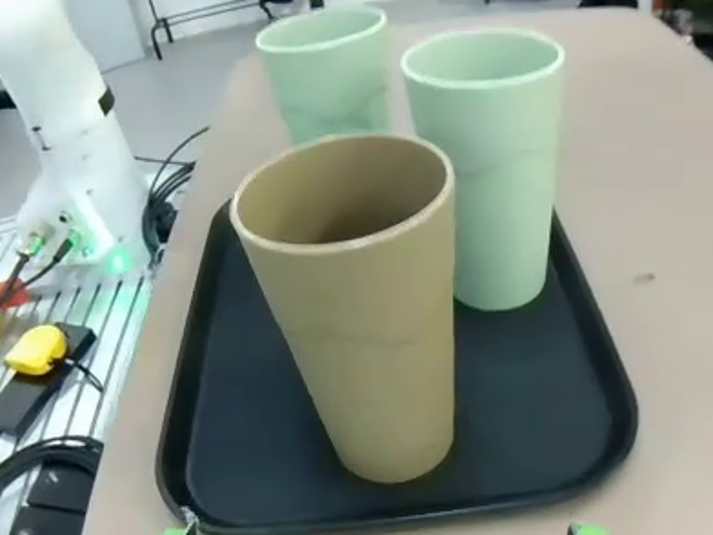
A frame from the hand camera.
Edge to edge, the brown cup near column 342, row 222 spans 0.072 m.
